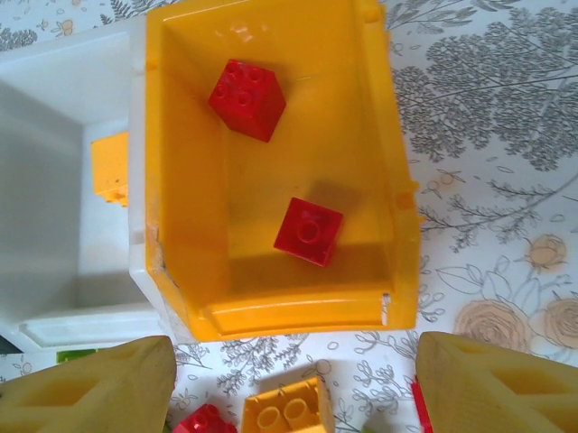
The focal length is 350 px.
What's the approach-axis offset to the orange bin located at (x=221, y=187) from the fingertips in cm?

15.2cm or so.

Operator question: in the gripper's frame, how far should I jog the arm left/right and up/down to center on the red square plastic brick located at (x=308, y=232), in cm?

Move the gripper 0.9cm right and 2.2cm down.

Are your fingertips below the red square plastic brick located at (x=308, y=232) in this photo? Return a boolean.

True.

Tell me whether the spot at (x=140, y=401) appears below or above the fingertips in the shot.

In the shot, the spot at (x=140, y=401) is below the fingertips.

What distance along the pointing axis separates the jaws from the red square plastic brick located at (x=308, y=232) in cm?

Close to 11.0cm.

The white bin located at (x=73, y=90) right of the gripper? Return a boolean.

false

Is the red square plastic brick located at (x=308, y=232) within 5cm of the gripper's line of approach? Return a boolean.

true

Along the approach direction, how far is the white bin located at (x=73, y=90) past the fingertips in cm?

The white bin located at (x=73, y=90): 18.0cm.

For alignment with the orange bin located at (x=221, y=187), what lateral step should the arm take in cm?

Close to 4.6cm left.

